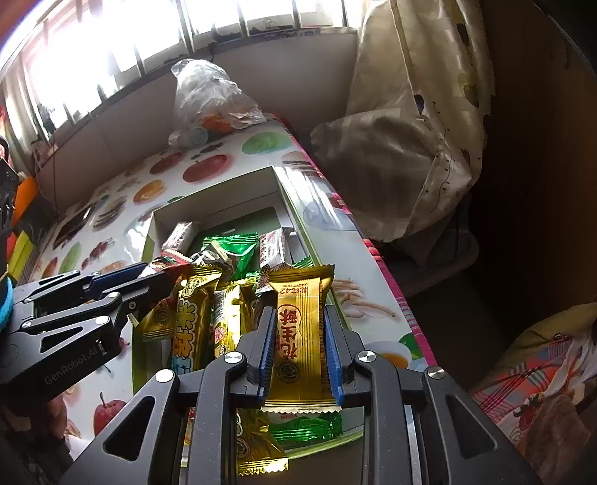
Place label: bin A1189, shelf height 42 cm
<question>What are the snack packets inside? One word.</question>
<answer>Box</answer>
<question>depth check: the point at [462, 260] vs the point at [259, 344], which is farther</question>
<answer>point at [462, 260]</answer>
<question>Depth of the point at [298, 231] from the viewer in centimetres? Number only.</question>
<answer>19.2</answer>
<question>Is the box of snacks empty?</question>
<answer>No, it holds packets.</answer>
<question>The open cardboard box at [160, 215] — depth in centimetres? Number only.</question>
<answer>22.2</answer>
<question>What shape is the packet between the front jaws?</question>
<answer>A rectangle</answer>
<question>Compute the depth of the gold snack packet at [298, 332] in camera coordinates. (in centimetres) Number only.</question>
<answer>10.5</answer>
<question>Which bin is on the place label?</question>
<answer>The place label says bin A1189.</answer>
